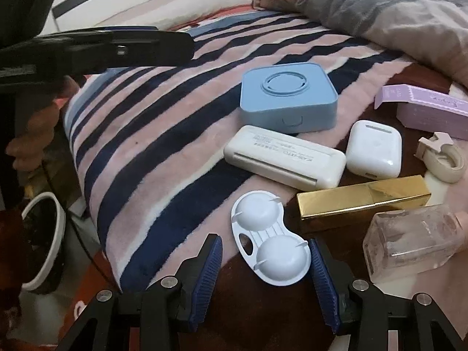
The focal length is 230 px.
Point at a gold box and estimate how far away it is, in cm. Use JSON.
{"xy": [363, 196], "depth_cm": 11.8}
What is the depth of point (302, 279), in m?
0.110
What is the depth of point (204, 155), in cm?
17.6
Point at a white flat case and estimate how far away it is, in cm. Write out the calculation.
Position in the image: (284, 157)
Edge pixels: (227, 142), (341, 177)
Apparent span = √((341 − 227)² + (177 − 142)²) = 119 px
Physical span ≈ 8.2 cm
Distance from the camera = focal length × physical span ÷ apparent span = 230 × 8.2 ÷ 119 = 15.8 cm
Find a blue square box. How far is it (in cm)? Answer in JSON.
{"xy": [288, 99], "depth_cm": 16.7}
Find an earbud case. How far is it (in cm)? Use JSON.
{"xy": [374, 148], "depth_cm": 14.2}
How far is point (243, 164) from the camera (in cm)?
15.5
